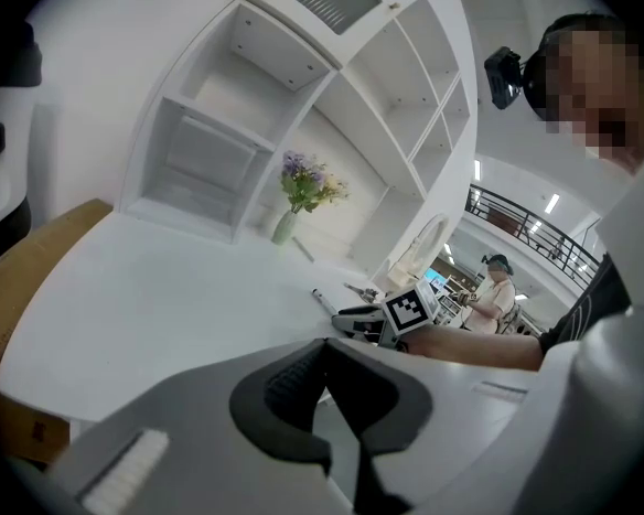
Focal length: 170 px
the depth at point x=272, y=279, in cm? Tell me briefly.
Point x=272, y=279 has a depth from the camera of 36.9 centimeters.
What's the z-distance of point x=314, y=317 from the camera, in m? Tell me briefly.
Looking through the camera, point x=314, y=317 is about 0.333 meters away.
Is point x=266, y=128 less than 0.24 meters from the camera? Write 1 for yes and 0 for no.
0
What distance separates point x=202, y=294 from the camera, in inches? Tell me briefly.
Point x=202, y=294 appears at a camera distance of 8.5 inches.
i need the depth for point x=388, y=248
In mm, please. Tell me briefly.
Along the camera's viewing axis, point x=388, y=248 is 839 millimeters out.
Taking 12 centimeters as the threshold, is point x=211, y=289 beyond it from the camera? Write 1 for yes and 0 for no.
1
